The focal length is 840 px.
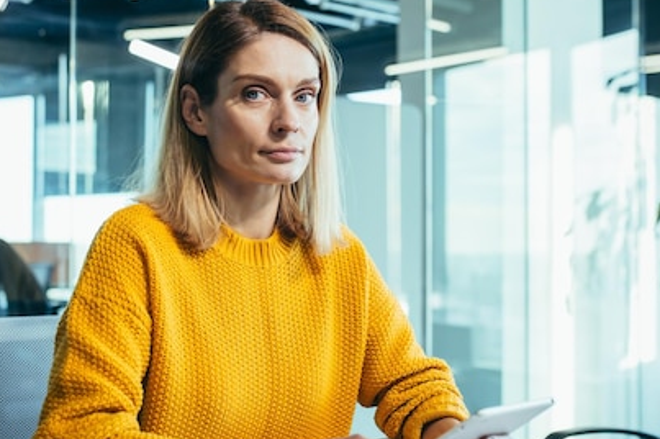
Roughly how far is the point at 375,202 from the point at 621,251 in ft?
4.26

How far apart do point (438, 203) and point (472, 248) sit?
29 cm

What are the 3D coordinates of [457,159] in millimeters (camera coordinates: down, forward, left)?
(-304, 4315, -649)

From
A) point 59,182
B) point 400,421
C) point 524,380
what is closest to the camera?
point 400,421

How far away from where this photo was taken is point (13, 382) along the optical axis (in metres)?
1.39

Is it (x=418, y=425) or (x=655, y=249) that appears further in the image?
(x=655, y=249)

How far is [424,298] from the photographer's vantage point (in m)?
4.38

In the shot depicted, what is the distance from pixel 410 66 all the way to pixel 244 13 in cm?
315

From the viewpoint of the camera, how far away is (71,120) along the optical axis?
3.23 metres

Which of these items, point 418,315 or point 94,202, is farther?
point 418,315

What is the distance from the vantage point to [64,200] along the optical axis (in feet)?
10.5

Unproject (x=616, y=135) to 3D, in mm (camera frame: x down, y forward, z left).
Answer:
(-438, 4453, -1488)

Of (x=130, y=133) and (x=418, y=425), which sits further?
(x=130, y=133)

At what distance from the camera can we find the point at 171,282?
1.29 m

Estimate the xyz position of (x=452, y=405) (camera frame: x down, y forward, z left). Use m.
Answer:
(0.29, 1.32, -0.19)

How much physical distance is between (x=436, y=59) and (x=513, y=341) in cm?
149

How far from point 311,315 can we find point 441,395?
249mm

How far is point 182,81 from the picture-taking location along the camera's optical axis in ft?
4.84

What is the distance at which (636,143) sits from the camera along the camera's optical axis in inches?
179

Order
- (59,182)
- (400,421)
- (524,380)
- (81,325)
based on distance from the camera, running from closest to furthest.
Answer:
1. (81,325)
2. (400,421)
3. (59,182)
4. (524,380)

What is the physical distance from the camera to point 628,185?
4.47 m

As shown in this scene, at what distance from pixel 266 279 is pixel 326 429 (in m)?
0.28

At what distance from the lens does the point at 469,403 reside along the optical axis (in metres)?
4.30
